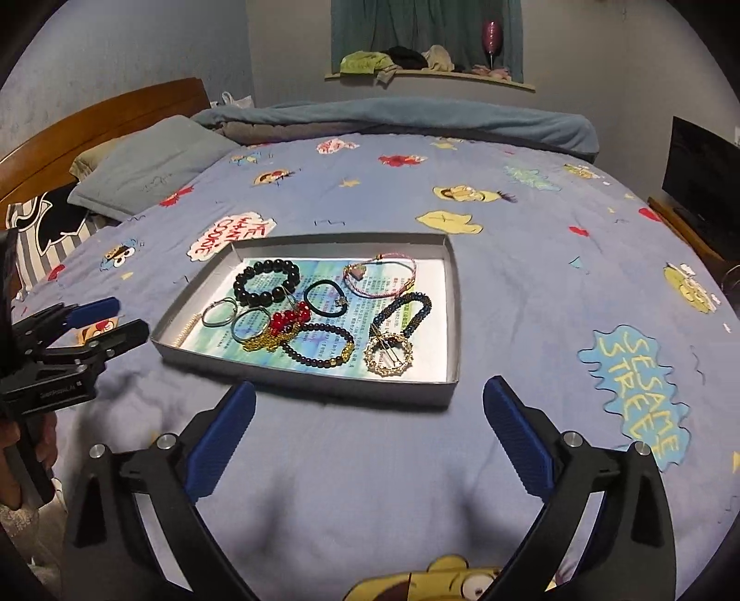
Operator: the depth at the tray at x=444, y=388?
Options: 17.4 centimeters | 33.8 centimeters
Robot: 17.4 centimeters
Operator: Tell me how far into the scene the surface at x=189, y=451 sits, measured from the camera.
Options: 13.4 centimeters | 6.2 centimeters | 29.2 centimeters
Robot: 6.2 centimeters
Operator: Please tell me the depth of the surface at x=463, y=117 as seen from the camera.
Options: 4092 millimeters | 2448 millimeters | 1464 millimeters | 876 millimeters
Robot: 876 millimeters
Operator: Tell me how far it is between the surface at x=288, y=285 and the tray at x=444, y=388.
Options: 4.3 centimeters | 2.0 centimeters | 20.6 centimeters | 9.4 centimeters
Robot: 20.6 centimeters
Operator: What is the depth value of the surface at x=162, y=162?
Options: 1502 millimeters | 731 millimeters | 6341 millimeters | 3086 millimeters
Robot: 731 millimeters
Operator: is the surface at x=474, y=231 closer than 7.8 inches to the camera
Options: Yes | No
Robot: No
